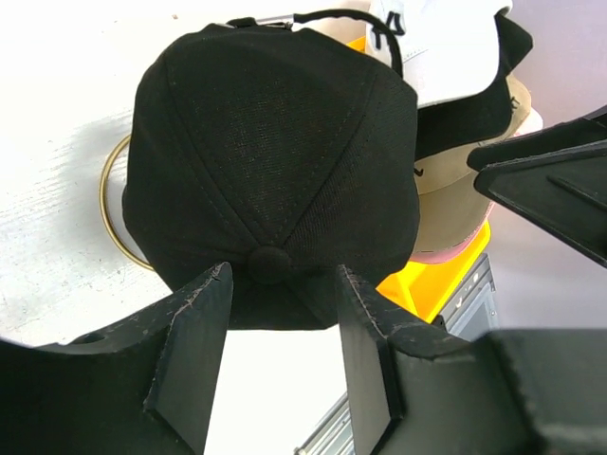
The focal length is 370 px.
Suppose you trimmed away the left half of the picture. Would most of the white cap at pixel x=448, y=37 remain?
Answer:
yes
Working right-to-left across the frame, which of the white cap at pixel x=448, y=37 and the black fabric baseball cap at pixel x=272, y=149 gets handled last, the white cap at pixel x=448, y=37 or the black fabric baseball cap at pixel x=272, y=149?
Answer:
the black fabric baseball cap
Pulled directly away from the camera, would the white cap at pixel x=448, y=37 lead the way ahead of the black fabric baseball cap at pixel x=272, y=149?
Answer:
yes
